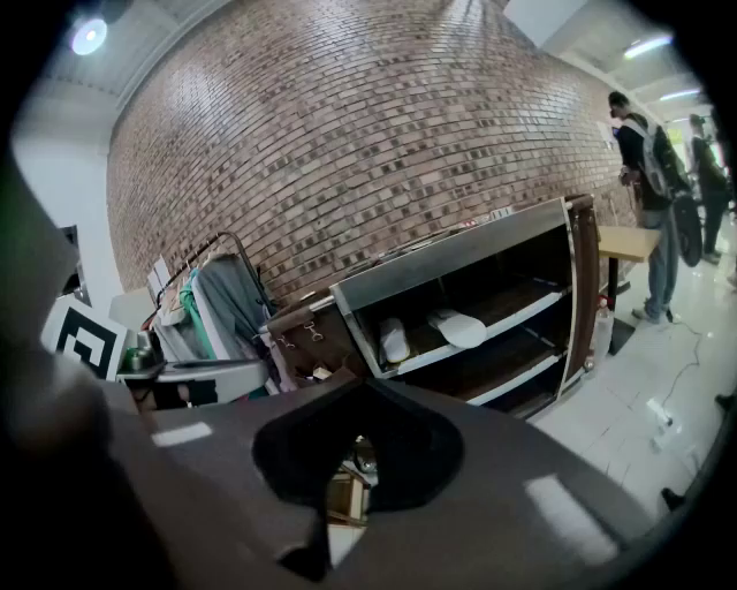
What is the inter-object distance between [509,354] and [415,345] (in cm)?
51.9

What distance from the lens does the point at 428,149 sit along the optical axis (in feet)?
2.375

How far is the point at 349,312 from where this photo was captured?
42.9 centimetres

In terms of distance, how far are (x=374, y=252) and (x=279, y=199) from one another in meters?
0.606

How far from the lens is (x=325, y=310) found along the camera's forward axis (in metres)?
0.453

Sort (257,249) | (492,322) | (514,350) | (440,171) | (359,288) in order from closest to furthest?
(359,288), (492,322), (514,350), (440,171), (257,249)

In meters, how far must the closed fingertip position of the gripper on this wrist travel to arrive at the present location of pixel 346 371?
0.392

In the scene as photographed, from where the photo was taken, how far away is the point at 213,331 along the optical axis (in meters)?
0.541

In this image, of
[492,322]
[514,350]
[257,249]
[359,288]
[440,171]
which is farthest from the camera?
[257,249]

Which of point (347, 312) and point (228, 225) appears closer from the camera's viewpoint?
point (347, 312)

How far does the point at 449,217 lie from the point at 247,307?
3.593ft

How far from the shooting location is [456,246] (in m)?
0.374

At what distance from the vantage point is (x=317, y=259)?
0.910 metres

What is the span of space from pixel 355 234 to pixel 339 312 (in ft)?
1.779

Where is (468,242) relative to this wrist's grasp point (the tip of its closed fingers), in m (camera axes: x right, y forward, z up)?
(0.242, 0.264, 0.177)

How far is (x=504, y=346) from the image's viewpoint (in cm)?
70.9

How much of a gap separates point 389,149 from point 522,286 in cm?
89.4

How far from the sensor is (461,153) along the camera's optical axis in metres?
0.718

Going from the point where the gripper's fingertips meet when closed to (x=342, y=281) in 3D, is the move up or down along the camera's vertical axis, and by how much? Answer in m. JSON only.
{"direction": "up", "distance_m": 0.084}

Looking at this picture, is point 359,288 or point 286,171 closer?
point 359,288

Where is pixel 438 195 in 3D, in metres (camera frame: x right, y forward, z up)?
(0.358, 0.794, 0.516)

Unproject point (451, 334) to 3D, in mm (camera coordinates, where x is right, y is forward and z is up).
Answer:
(251, 491, -122)

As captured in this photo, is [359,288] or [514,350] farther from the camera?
[514,350]

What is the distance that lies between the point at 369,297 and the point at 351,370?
0.241 meters

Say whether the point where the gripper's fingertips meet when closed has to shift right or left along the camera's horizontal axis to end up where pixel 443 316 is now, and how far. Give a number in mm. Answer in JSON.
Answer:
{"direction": "right", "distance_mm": 284}

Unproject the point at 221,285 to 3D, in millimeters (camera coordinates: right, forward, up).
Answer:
(-622, 603, 40)

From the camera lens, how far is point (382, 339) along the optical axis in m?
0.634
